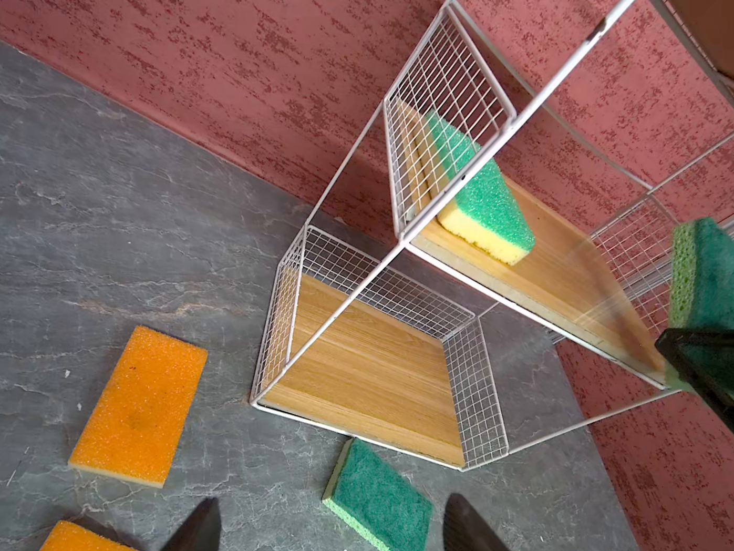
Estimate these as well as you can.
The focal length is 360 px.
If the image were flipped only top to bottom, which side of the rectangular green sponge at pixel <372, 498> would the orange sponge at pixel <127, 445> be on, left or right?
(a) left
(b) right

a

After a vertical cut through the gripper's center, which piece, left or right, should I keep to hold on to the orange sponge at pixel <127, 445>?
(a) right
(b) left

b

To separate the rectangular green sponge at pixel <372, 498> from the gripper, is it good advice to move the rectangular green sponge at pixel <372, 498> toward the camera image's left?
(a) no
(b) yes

a

